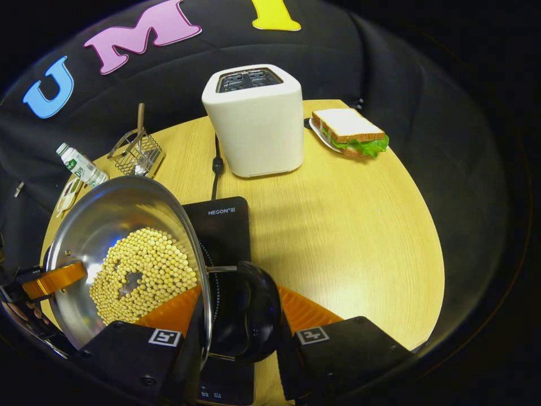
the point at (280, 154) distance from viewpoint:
0.245 m
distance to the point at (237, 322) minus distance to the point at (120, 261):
-0.036 m
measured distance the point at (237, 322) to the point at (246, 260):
0.073 m
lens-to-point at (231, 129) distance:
0.199 m
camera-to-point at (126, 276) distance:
0.156 m
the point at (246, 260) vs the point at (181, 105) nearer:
the point at (246, 260)
